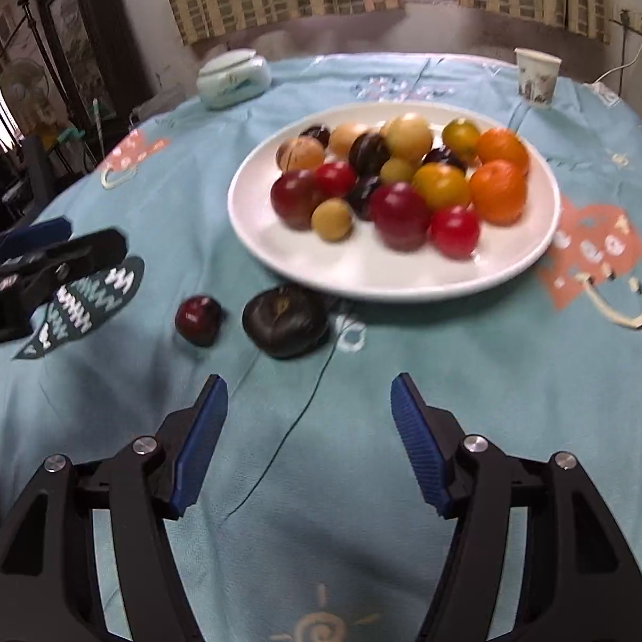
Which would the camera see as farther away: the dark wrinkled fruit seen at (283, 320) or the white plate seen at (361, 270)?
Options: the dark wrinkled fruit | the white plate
the white plate
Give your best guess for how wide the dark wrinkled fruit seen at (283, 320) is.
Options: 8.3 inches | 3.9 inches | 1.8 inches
1.8 inches
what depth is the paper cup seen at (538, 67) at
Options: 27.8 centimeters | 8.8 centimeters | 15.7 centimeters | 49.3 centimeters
27.8 centimeters
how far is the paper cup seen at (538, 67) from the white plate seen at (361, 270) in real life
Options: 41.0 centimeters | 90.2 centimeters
41.0 centimeters
